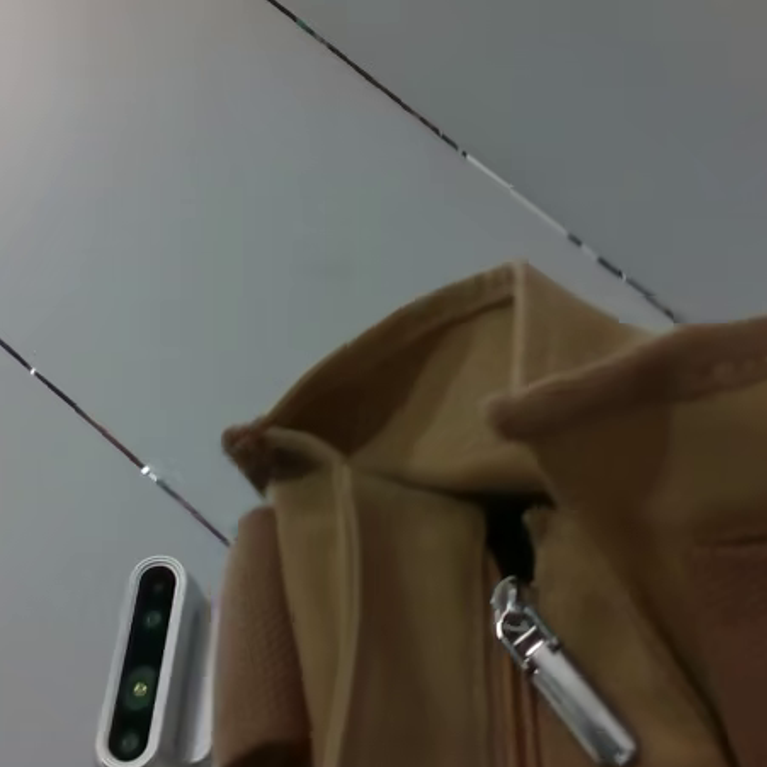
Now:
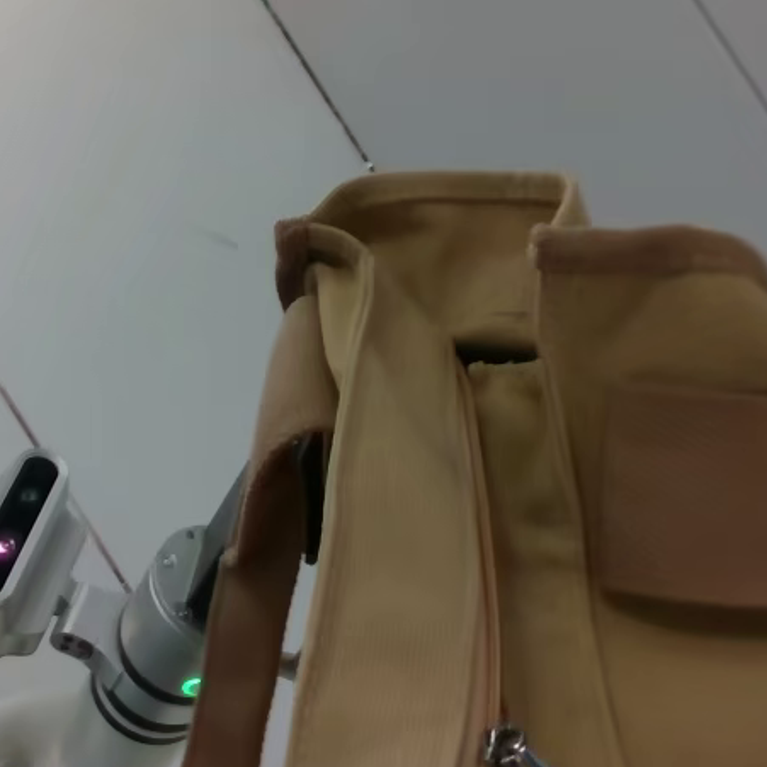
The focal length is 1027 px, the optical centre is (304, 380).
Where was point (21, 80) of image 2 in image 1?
[101, 194]
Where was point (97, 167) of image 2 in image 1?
[197, 250]
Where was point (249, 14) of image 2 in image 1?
[294, 45]
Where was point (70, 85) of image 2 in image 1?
[148, 181]
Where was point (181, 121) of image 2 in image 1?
[262, 176]
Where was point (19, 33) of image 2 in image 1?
[85, 149]
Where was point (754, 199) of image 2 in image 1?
out of view
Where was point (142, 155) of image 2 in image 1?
[235, 223]
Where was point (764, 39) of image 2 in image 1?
out of view
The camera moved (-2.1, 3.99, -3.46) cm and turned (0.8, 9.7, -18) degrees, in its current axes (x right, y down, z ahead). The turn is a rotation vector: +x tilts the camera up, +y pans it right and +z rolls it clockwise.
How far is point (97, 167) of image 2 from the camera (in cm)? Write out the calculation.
Same point in image 1: (197, 250)
Lens distortion: small
Corrected for the turn = (197, 250) rotated by (-0.8, -9.7, 18) degrees = (65, 206)
Parallax in y = 206 - 167 = 39 px
Pixels from centre = 206 - 380 = -174 px
Depth = (focal length * move down - pixels from centre * move ahead) / parallax = (1027 * 3.99 - (-174) * (-3.46)) / 39 = (4097.73 - 602.04) / 39 = 3495.69 / 39 = 89.6 cm
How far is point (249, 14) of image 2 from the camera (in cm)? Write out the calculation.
Same point in image 1: (294, 45)
Lens distortion: small
Corrected for the turn = (294, 45) rotated by (-0.8, -9.7, 18) degrees = (225, 44)
Parallax in y = 44 - 14 = 30 px
Pixels from centre = 44 - 380 = -336 px
Depth = (focal length * move down - pixels from centre * move ahead) / parallax = (1027 * 3.99 - (-336) * (-3.46)) / 30 = (4097.73 - 1162.56) / 30 = 2935.17 / 30 = 97.8 cm
